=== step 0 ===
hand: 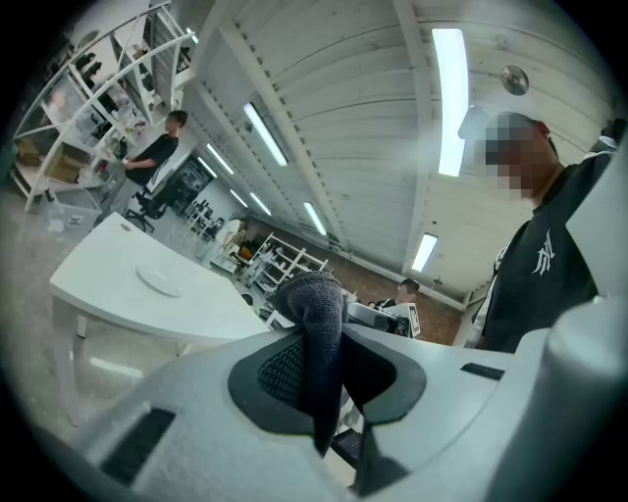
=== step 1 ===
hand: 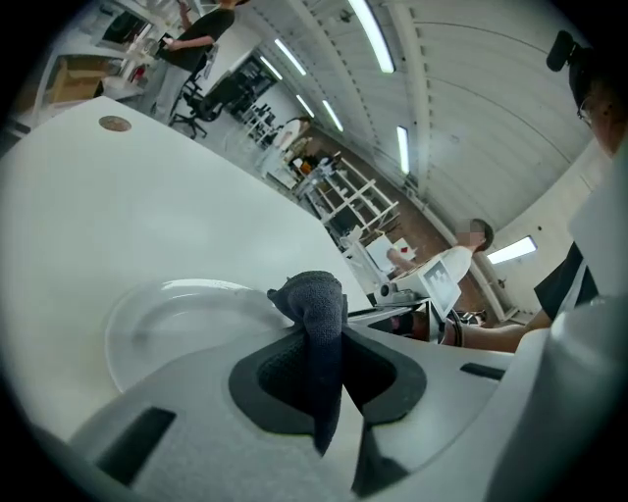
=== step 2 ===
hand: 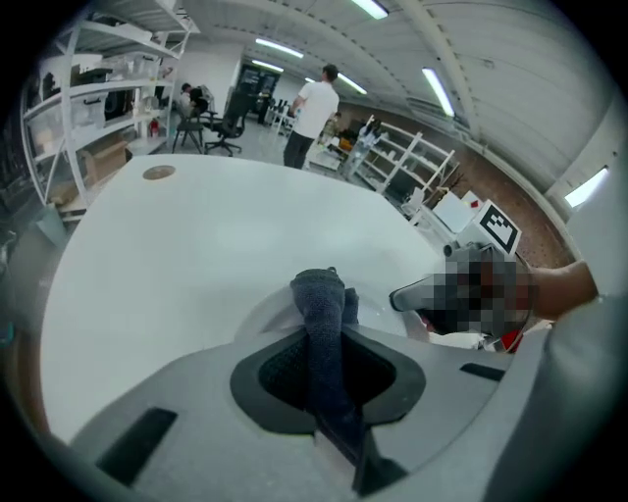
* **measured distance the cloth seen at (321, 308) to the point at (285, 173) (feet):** 1.1
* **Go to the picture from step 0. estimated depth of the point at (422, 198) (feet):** 6.1
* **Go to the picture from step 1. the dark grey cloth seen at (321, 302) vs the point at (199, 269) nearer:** dark grey cloth seen at (321, 302)
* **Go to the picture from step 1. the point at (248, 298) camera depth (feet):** 0.6
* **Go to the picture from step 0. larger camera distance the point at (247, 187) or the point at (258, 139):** point at (247, 187)
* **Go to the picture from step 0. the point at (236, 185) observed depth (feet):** 17.6
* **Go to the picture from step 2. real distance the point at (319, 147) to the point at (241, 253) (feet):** 14.5
